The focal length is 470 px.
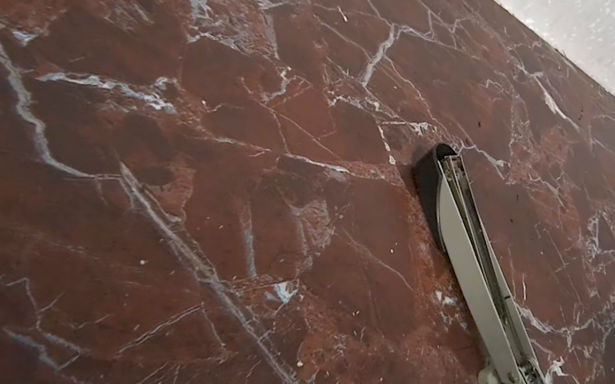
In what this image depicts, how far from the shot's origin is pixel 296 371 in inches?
9.00

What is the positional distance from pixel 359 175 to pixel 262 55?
0.297 feet

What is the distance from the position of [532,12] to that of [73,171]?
55.4 centimetres

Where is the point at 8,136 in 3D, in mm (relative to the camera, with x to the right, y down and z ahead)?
(-115, -21, 207)

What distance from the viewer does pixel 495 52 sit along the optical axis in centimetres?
45.0

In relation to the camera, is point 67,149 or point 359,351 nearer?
point 67,149

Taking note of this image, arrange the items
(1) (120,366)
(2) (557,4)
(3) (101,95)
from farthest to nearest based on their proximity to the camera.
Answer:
1. (2) (557,4)
2. (3) (101,95)
3. (1) (120,366)

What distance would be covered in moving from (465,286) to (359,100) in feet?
0.446

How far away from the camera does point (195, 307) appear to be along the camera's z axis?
0.217 m

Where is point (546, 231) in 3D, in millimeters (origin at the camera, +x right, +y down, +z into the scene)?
(209, 33, 380)

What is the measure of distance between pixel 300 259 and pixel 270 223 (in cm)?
2.4

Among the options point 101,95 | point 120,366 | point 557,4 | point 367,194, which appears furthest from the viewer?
point 557,4

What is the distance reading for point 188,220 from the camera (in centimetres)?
23.0

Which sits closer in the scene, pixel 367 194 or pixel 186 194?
pixel 186 194

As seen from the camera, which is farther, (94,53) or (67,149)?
(94,53)

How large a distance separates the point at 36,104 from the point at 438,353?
23.5 centimetres

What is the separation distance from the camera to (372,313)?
26.1 cm

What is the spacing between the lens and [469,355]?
0.937 ft

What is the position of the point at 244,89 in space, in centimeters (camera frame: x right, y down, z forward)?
(-3.3, -5.5, 27.3)

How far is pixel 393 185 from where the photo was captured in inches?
12.06

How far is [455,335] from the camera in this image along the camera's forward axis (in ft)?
0.936

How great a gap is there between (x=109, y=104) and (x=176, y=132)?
31 mm

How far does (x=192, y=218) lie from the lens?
23.2 cm
